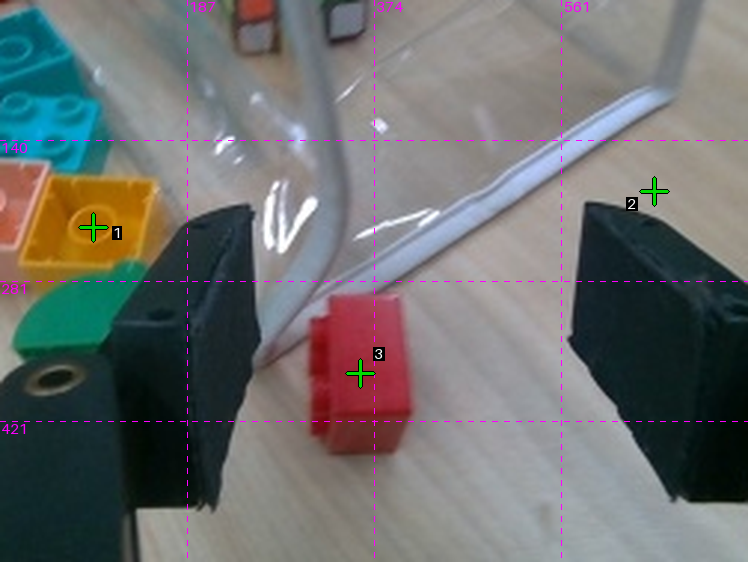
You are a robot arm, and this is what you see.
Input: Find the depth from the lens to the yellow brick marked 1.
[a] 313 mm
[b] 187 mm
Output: b
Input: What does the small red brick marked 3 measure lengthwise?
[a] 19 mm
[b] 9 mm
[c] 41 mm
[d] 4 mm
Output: c
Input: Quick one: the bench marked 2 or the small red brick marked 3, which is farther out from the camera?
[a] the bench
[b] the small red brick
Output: a
